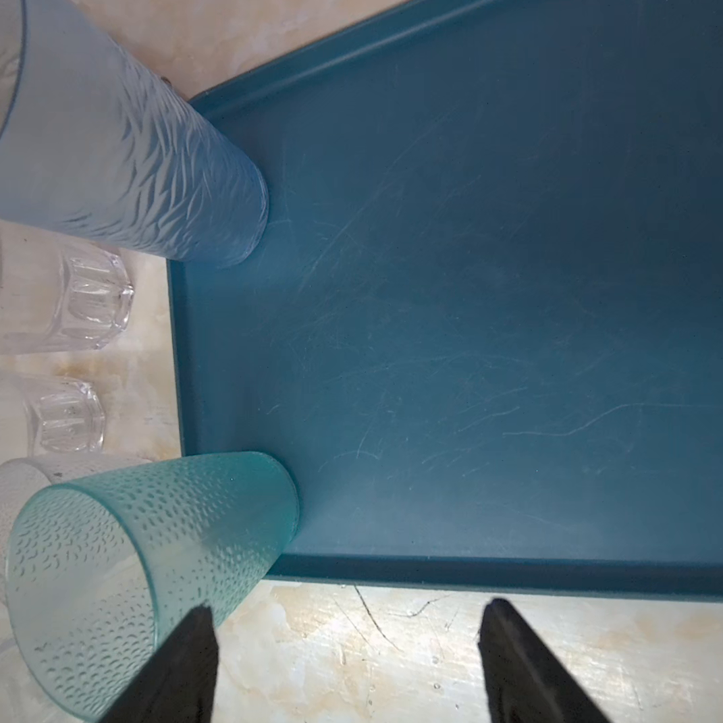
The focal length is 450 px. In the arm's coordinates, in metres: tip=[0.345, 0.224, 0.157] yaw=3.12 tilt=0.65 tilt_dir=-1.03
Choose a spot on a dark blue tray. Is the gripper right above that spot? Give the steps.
Dark blue tray: at (606, 335)
Spot straight below the gripper: (461, 504)
Offset right in the picture ≈ 0.065 m
Offset up in the picture ≈ 0.075 m
Picture right, in the arm's axes = (cos(yaw), sin(yaw)) = (cos(3.12), sin(3.12)) = (-1.000, 0.022)
Picture up, in the arm's axes = (-sin(yaw), cos(yaw)) = (-0.022, -1.000)
Move = offset right · picture right + offset up · picture up = 0.065 · (-1.000, 0.022) + 0.075 · (-0.022, -1.000) = (-0.067, -0.074) m
Target = tip + move = (0.345, 0.224) + (-0.067, -0.074) = (0.278, 0.150) m
Length of the move = √((-0.067)² + (-0.074)²) = 0.100 m
Lined up (within 0.02 m)? 0.100 ≥ 0.02, so no
